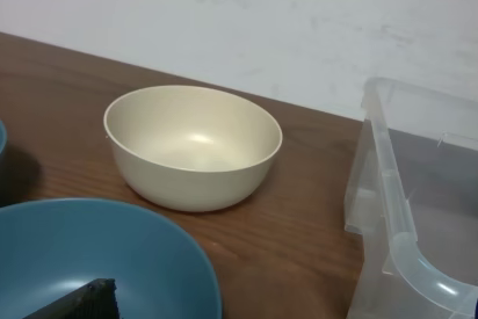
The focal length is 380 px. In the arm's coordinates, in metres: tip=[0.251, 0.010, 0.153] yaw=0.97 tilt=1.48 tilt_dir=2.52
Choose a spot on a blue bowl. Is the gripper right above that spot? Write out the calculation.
Blue bowl: pixel (7, 260)
Where the gripper would land: below the image
Error right in the image ~ -0.153 m
Error up in the image ~ 0.108 m
Image right, in the arm's axes = (cos(yaw), sin(yaw)) = (cos(0.97), sin(0.97)) = (0.565, 0.825)
Image up, in the arm's axes = (-sin(yaw), cos(yaw)) = (-0.825, 0.565)
Move = error right * image right + error up * image up = -0.153 * (0.565, 0.825) + 0.108 * (-0.825, 0.565) = (-0.176, -0.065) m
Goal = tip + move = (0.251, 0.010) + (-0.176, -0.065) = (0.075, -0.055) m
Length of the move = sqrt((-0.176)**2 + (-0.065)**2) = 0.188 m
Lined up (within 0.02 m)? 0.188 >= 0.02, so no
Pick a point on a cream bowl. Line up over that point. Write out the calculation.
Cream bowl: pixel (196, 138)
Where the gripper would land: below the image
Error right in the image ~ -0.076 m
Error up in the image ~ 0.325 m
Image right, in the arm's axes = (cos(yaw), sin(yaw)) = (cos(0.97), sin(0.97)) = (0.565, 0.825)
Image up, in the arm's axes = (-sin(yaw), cos(yaw)) = (-0.825, 0.565)
Move = error right * image right + error up * image up = -0.076 * (0.565, 0.825) + 0.325 * (-0.825, 0.565) = (-0.311, 0.121) m
Goal = tip + move = (0.251, 0.010) + (-0.311, 0.121) = (-0.060, 0.131) m
Length of the move = sqrt((-0.311)**2 + 0.121**2) = 0.334 m
Lined up before moving (within 0.02 m)? 0.334 >= 0.02, so no
